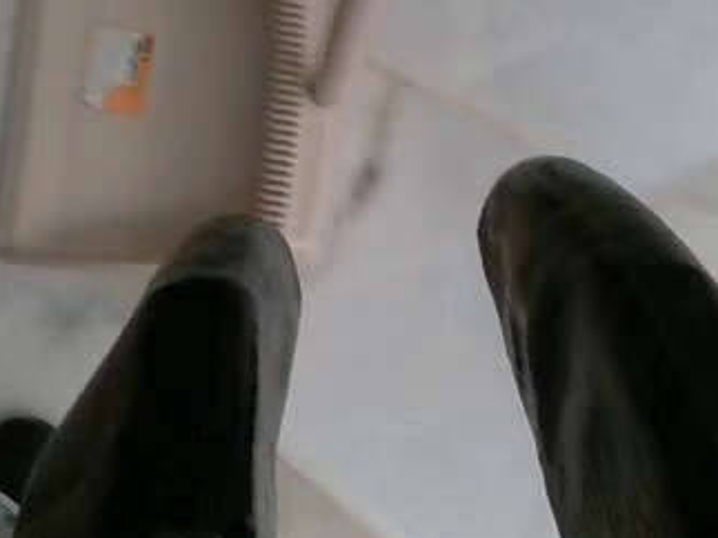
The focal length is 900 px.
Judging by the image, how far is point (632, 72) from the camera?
0.72m

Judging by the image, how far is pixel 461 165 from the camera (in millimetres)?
693

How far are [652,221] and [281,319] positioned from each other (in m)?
0.04

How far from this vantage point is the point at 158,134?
634mm

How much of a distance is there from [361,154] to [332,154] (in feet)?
0.26

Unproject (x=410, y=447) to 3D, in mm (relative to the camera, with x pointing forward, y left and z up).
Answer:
(676, -36, -129)

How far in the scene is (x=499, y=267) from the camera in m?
0.10

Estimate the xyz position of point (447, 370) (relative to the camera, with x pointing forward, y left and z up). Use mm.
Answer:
(685, -65, -73)

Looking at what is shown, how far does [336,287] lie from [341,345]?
0.04m

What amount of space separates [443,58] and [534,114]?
83 mm

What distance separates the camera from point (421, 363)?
26.81 inches

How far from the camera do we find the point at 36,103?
0.62 meters

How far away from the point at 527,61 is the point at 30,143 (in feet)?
1.26

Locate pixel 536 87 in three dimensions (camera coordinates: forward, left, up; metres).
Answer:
(0.708, -0.138, 0.142)

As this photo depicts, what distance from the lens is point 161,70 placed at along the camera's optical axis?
0.64 m

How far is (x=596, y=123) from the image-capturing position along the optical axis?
2.354 feet

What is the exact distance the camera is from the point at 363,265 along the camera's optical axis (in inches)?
26.54

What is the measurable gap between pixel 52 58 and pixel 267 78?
158 millimetres
